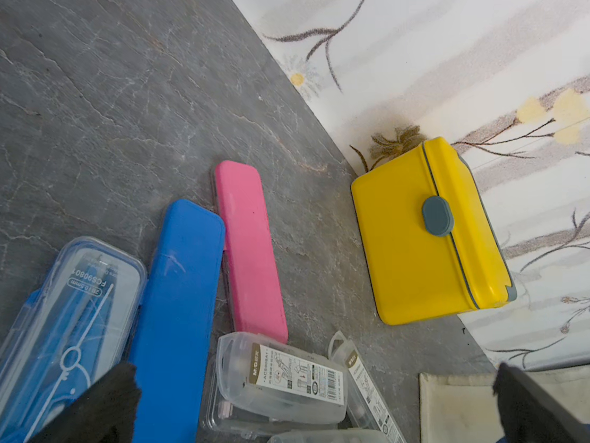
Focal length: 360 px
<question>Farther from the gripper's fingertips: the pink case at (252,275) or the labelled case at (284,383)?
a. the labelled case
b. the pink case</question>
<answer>b.</answer>
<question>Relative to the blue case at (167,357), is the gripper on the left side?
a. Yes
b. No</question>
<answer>b.</answer>
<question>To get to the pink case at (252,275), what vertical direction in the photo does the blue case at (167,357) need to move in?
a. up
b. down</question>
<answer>a.</answer>
